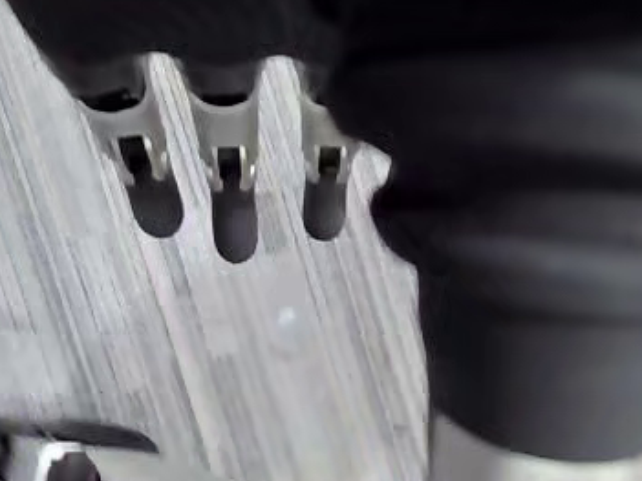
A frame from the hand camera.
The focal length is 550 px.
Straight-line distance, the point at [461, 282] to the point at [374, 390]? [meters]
approximately 0.60 meters

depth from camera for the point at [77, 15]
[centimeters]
approximately 9 centimeters

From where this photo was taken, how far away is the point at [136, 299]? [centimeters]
approximately 55 centimeters

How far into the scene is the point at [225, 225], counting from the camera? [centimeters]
approximately 19 centimeters

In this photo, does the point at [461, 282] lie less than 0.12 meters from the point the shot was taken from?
yep

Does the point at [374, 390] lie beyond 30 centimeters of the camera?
yep

